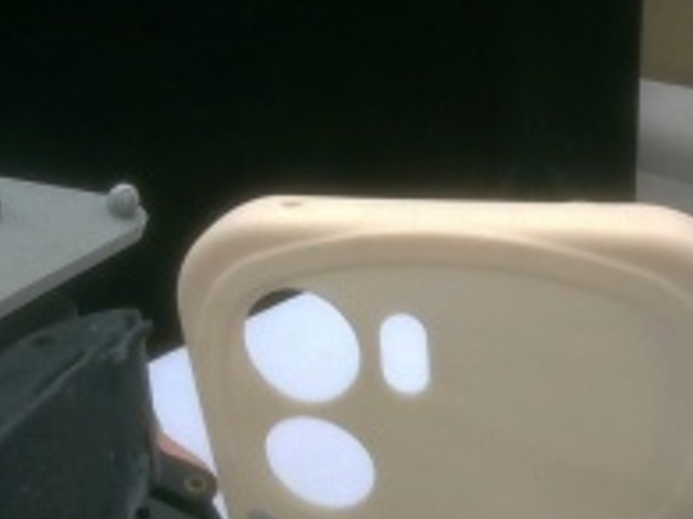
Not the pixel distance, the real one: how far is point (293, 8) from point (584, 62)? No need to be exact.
23 inches
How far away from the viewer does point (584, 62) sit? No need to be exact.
56 inches
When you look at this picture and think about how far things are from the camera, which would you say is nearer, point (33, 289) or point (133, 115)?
point (33, 289)
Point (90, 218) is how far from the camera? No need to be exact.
5 inches
